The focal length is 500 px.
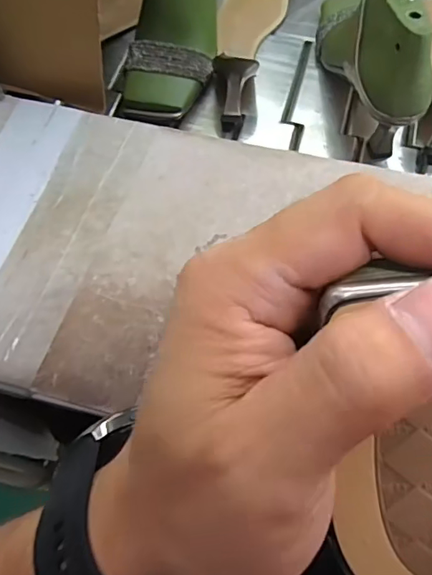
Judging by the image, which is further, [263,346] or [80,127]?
[80,127]

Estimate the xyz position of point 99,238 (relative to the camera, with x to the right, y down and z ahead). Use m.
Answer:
(-0.093, -0.040, 0.402)

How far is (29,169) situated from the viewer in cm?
42.7

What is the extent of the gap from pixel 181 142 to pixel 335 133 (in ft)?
0.57

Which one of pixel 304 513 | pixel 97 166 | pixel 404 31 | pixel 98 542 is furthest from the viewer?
pixel 97 166

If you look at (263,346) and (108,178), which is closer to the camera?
(263,346)

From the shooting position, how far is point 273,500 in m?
0.10

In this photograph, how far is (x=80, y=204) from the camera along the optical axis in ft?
1.35

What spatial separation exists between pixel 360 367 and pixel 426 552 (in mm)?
82

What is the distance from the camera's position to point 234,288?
0.402 ft

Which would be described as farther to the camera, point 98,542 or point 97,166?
point 97,166

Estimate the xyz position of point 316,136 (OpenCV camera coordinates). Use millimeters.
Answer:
(104, -156, 495)

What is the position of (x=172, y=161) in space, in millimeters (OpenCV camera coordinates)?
(-37, -109, 424)

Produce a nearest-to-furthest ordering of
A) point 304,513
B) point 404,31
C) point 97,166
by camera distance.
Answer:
point 304,513 < point 404,31 < point 97,166

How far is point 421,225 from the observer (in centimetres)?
11.3

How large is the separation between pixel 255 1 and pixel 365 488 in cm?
58.8

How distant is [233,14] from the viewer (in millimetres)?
561

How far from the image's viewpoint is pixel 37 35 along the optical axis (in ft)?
1.38

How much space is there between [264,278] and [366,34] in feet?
1.29

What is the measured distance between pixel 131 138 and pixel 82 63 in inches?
3.10

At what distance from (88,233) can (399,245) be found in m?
0.33

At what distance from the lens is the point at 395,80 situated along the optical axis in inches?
15.33

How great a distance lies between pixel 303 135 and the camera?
19.59 inches
